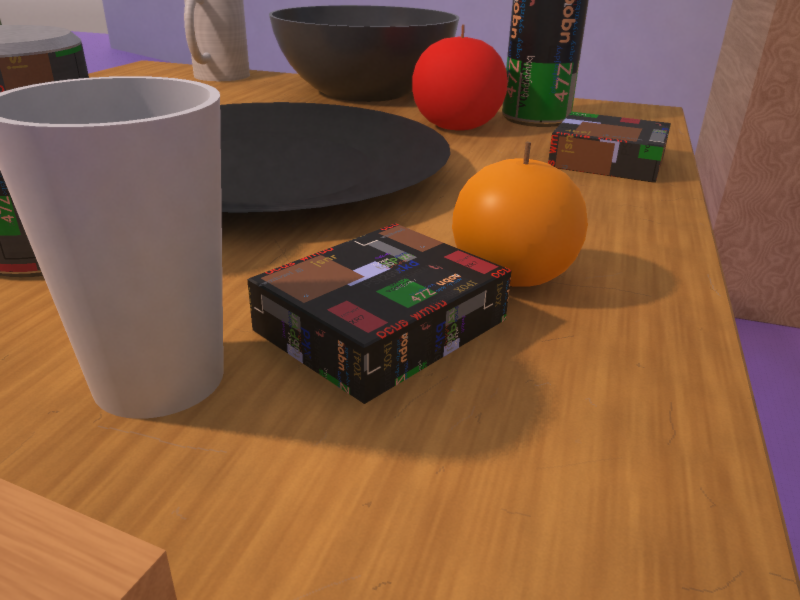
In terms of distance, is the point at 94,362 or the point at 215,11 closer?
the point at 94,362

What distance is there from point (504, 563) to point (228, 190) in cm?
32.1

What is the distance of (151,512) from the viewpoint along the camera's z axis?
7.82 inches

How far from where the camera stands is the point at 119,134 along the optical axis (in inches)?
7.05

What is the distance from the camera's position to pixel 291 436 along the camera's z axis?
0.754 ft

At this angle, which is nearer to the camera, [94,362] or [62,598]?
[62,598]

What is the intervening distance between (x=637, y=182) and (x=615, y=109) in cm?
23.5

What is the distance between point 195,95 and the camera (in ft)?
0.744

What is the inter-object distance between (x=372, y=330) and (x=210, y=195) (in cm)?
7.4

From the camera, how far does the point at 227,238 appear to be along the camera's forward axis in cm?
37.5

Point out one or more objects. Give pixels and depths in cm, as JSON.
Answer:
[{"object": "cup", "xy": [125, 229], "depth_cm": 19.4}, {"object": "bowl", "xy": [359, 49], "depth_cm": 60.9}]

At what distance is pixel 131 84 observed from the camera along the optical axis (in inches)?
9.18

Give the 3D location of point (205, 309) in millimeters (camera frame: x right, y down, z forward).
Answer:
(-68, 3, 229)

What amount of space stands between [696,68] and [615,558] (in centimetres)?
240.8

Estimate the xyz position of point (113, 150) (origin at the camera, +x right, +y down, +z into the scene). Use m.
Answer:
(-0.079, -0.041, 0.181)

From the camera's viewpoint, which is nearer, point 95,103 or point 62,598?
point 62,598

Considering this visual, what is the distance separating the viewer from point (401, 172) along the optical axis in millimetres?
447

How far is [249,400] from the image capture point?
247mm
